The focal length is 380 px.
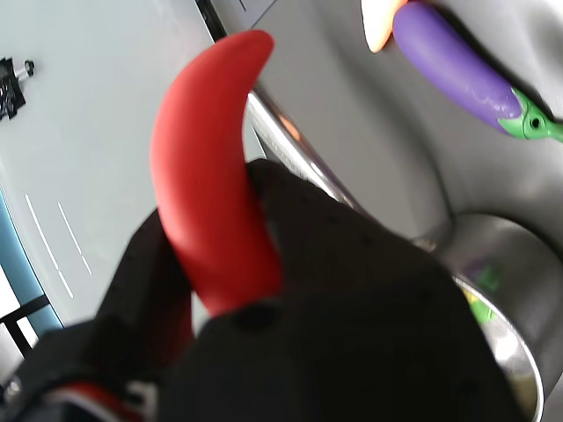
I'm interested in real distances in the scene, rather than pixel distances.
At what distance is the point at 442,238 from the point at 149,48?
1.549 feet

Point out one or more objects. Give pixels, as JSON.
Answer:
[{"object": "chilli", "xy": [212, 176]}]

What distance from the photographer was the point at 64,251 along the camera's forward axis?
503 millimetres

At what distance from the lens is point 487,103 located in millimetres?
193

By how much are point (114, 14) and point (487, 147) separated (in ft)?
1.713

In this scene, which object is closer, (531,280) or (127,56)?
(531,280)

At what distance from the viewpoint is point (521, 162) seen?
215 millimetres

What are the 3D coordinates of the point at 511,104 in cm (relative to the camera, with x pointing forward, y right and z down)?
(18.2, 14.4, -6.6)

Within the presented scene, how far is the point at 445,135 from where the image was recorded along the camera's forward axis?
0.267 meters

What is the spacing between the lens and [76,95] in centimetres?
47.0

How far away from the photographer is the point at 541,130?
17.8 cm

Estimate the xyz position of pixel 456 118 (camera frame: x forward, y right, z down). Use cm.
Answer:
(25.0, 13.7, -7.2)

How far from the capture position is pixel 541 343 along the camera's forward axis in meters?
0.163

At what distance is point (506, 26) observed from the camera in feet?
0.568

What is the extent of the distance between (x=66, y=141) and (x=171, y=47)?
0.209m

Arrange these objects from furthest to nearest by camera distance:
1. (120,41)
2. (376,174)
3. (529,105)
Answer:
1. (120,41)
2. (376,174)
3. (529,105)

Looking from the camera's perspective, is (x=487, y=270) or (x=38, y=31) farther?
(x=38, y=31)

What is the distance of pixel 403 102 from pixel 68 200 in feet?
1.522
